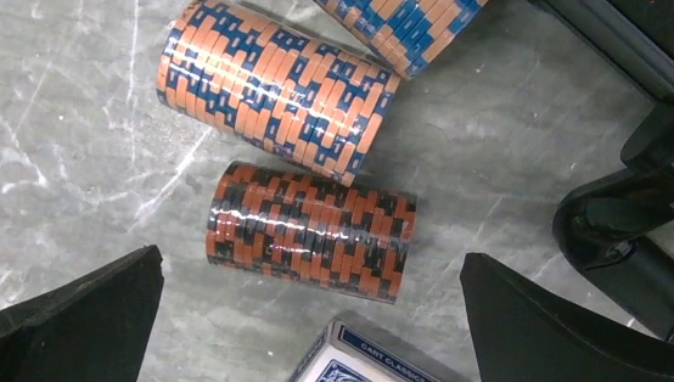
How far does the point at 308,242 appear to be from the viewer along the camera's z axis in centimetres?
17.1

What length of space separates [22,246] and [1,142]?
0.05 metres

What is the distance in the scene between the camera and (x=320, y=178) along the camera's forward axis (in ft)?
0.60

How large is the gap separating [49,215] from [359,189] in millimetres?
145

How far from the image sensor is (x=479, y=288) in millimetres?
130

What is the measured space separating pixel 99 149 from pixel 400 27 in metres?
0.14

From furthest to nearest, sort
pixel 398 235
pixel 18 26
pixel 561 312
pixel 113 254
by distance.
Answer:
pixel 113 254 → pixel 18 26 → pixel 398 235 → pixel 561 312

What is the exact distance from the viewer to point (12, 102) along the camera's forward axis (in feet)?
0.71

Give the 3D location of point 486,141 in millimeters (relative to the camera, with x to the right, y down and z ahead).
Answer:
(53, -18, 189)

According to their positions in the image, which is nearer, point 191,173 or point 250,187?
point 250,187

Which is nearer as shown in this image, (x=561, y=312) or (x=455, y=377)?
(x=561, y=312)

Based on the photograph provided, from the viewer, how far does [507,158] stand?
0.19m

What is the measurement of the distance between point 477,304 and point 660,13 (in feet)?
0.26

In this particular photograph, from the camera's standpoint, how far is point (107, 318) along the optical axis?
11.2cm

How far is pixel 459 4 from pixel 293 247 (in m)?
0.09

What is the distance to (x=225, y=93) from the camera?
0.16m

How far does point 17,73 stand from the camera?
210 millimetres

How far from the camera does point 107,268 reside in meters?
0.12

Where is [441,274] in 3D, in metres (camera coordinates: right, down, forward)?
(0.041, 0.033, 0.209)

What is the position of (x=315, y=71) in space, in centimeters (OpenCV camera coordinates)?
(-0.6, -3.5, 15.6)

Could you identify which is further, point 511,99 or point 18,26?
point 18,26

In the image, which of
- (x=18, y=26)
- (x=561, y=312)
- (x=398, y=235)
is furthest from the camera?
(x=18, y=26)

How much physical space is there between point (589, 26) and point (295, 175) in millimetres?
99
